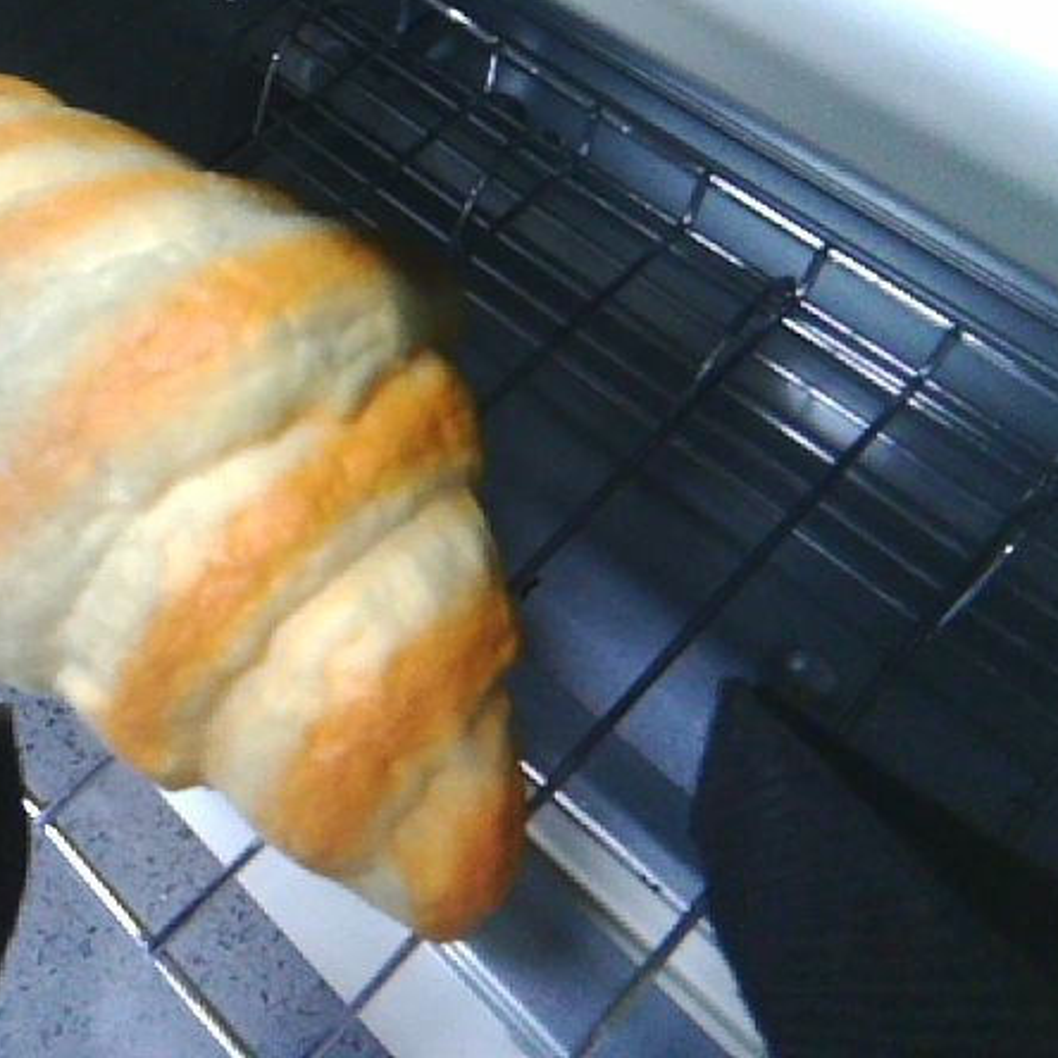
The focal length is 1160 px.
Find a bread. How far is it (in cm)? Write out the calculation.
Pixel: (184, 463)
Edge pixels: (73, 701), (346, 228)
Apparent span = sqrt((346 - 73)**2 + (701 - 228)**2) = 546 px
Physical span ~ 7.1 cm
Depth = focal length * physical span / apparent span = 1160 * 7.1 / 546 = 15.1 cm
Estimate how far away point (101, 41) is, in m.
0.25
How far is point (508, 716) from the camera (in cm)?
15.3
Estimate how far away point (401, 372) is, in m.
0.15
